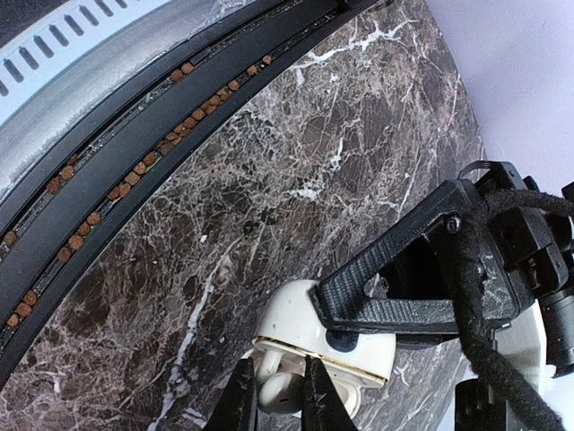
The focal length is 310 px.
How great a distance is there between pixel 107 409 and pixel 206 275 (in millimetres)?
112

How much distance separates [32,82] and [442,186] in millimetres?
208

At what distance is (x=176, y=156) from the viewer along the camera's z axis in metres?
0.17

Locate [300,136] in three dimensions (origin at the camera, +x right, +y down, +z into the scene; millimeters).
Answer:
(17, -61, 229)

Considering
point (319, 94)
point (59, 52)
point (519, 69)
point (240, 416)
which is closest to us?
point (240, 416)

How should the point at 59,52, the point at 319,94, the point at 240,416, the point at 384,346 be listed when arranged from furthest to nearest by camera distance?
the point at 319,94 > the point at 59,52 > the point at 384,346 > the point at 240,416

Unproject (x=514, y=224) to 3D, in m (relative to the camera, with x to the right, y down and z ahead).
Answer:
(0.098, 0.003, 0.101)

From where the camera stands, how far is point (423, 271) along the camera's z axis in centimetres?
14.5

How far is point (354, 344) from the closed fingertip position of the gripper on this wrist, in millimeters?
27

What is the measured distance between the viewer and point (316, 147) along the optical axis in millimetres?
239

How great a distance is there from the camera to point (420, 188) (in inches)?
13.58

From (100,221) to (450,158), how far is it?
447 millimetres

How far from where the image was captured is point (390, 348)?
101 mm

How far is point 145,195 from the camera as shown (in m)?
0.16

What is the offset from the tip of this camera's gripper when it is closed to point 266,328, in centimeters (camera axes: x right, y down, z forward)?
(-0.4, -1.5, 0.4)

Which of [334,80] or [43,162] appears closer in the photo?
[43,162]

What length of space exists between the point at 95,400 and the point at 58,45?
20.9 cm

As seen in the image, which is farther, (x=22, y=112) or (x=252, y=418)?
(x=22, y=112)

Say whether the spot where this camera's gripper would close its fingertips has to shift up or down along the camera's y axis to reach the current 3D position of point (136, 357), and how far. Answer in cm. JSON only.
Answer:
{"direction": "down", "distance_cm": 3.4}

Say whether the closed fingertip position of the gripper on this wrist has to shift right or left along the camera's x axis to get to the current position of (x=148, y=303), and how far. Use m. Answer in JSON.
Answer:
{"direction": "left", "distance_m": 0.077}

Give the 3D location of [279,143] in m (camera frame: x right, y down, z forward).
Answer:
(0.001, -0.053, 0.217)

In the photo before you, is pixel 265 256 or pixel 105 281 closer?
pixel 105 281

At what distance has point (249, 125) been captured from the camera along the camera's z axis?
20.2 cm

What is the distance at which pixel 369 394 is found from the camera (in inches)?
12.06

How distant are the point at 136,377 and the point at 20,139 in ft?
0.50

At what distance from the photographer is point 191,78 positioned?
6.91 inches
